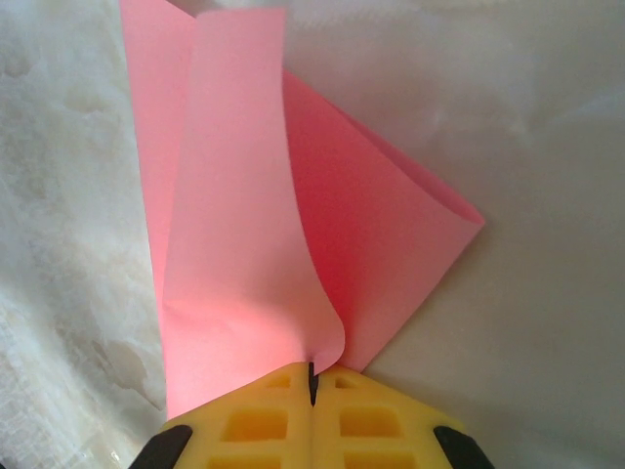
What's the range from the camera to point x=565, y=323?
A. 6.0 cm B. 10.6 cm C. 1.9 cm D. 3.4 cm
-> A
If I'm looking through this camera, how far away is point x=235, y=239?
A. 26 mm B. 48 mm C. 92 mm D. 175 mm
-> C
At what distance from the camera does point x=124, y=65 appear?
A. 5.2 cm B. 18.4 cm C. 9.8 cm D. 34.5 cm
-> C
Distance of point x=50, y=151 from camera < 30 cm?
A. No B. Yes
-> B
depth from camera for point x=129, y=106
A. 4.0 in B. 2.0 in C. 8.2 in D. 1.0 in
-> A
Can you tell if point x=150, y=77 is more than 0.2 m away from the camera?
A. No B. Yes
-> A
